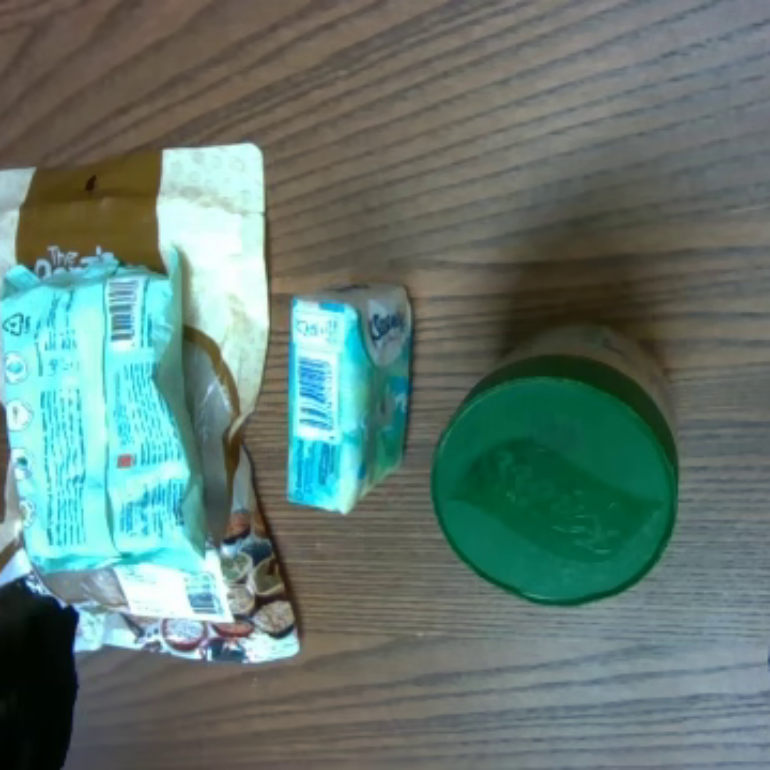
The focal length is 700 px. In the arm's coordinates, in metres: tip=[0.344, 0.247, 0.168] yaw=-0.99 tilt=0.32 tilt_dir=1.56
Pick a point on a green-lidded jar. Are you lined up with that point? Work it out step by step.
Green-lidded jar: pixel (559, 460)
Going straight down, the gripper lands at: (534, 431)
Gap right in the picture ≈ 0.007 m
Gap up in the picture ≈ -0.008 m
Picture right, in the arm's axes = (cos(yaw), sin(yaw)) = (cos(-0.99), sin(-0.99)) = (0.549, -0.836)
Picture up, in the arm's axes = (-sin(yaw), cos(yaw)) = (0.836, 0.549)
Move = gap right × picture right + gap up × picture up = 0.007 × (0.549, -0.836) + (-0.008) × (0.836, 0.549) = (-0.003, -0.010) m
Target = tip + move = (0.344, 0.247) + (-0.003, -0.010) = (0.341, 0.237) m
Length of the move = √((-0.003)² + (-0.010)²) = 0.010 m
Lined up (within 0.02 m)? 0.010 < 0.02, so yes
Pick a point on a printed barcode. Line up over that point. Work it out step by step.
Printed barcode: pixel (120, 296)
Going straight down, the gripper lands at: (534, 431)
Gap right in the picture ≈ -0.169 m
Gap up in the picture ≈ 0.022 m
Picture right, in the arm's axes = (cos(yaw), sin(yaw)) = (cos(-0.99), sin(-0.99)) = (0.549, -0.836)
Picture up, in the arm's axes = (-sin(yaw), cos(yaw)) = (0.836, 0.549)
Move = gap right × picture right + gap up × picture up = -0.169 × (0.549, -0.836) + 0.022 × (0.836, 0.549) = (-0.074, 0.153) m
Target = tip + move = (0.344, 0.247) + (-0.074, 0.153) = (0.270, 0.400) m
Length of the move = √((-0.074)² + 0.153²) = 0.170 m
Lined up before moving (within 0.02 m)? 0.170 ≥ 0.02, so no
